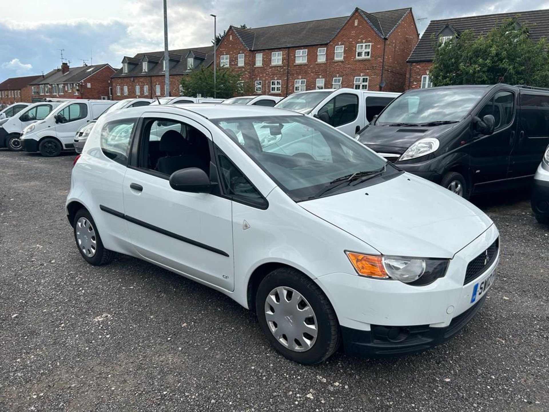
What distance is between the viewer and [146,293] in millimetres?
3787

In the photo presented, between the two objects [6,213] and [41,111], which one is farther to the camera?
[41,111]

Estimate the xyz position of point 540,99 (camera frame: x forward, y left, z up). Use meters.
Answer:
(6.82, -4.42, 1.76)

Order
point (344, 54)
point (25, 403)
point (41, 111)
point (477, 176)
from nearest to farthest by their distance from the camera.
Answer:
point (25, 403) → point (477, 176) → point (41, 111) → point (344, 54)

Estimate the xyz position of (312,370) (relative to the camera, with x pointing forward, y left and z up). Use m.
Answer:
(2.64, -0.25, -1.06)

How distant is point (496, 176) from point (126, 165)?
532 centimetres

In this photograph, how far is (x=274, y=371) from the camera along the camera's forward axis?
2658 mm

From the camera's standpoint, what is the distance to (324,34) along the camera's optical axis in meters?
37.7

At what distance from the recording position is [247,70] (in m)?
41.9

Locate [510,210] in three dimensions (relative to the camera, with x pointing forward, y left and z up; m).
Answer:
(6.56, -3.77, -0.07)

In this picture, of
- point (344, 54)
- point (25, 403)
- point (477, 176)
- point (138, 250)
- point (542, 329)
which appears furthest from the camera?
point (344, 54)

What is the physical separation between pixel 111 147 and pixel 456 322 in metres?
3.34

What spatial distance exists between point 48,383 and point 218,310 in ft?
4.29

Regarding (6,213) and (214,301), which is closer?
(214,301)

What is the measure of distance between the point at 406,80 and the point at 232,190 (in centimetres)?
3266

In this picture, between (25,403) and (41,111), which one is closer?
(25,403)

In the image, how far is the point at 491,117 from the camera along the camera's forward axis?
559 centimetres

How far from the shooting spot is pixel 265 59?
40.7m

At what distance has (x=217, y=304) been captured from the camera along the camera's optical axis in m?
3.55

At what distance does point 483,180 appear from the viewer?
604 centimetres

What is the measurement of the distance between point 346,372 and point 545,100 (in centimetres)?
659

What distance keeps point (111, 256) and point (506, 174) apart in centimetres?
577

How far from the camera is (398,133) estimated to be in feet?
19.4
